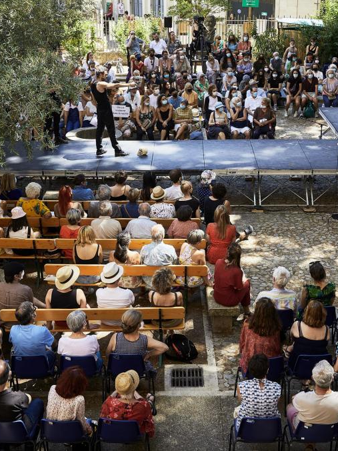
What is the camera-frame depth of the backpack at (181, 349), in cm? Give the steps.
Edges: (164, 354), (198, 353)
True size parallel to the image plane ≈ 33.9 cm
Size in pixels = √((198 - 164)² + (354 - 353)²) = 34 px
Focal length ≈ 680 px
Depth = focal length × true size / size in pixels = 680 × 33.9 / 34 = 678.0 cm
